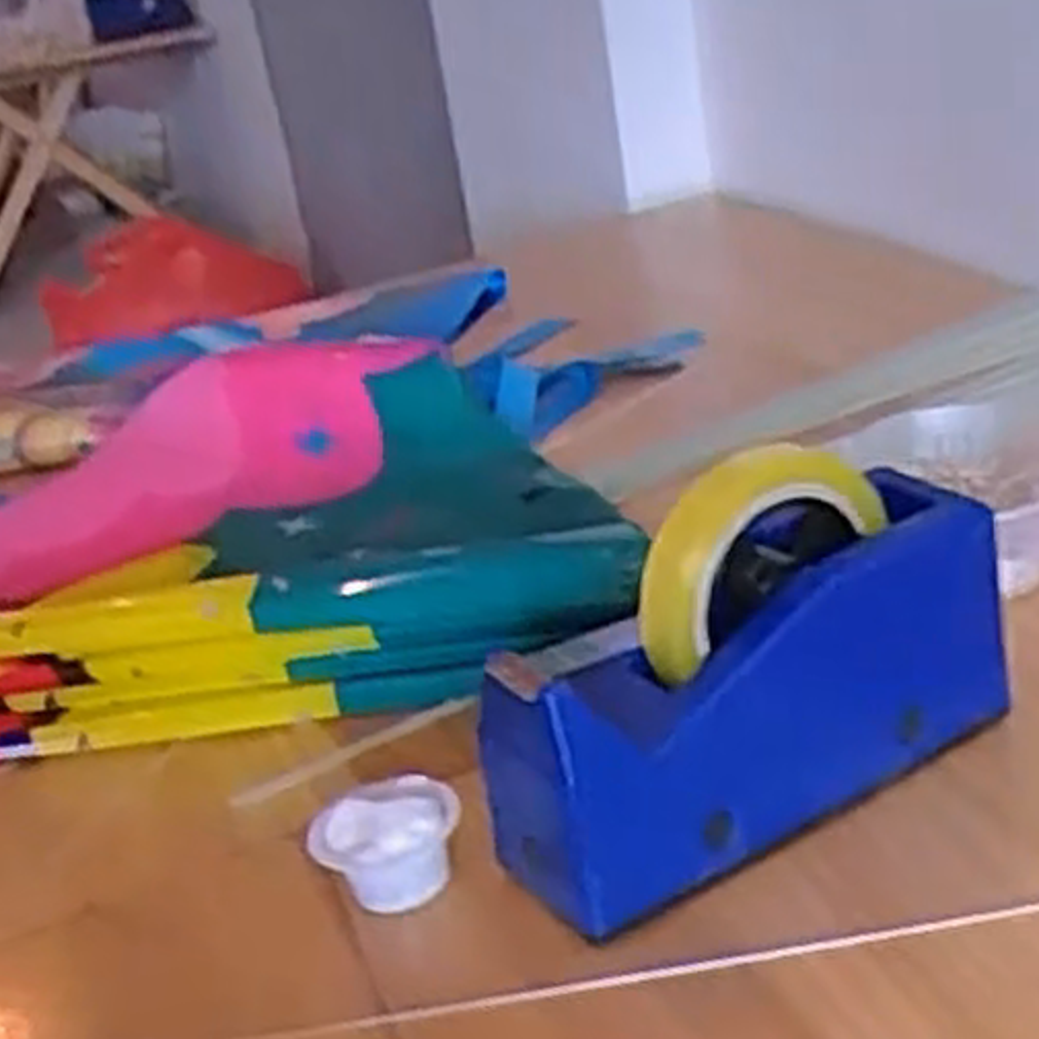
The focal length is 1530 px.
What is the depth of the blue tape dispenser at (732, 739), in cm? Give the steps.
Endpoints: (485, 803), (992, 516)
True size ≈ 21.0 cm
Size in the image = √((992 − 485)² + (803 − 516)²) = 583 px
Distance from the camera = focal length × true size ÷ size in the image = 1530 × 21.0 ÷ 583 = 55.1 cm
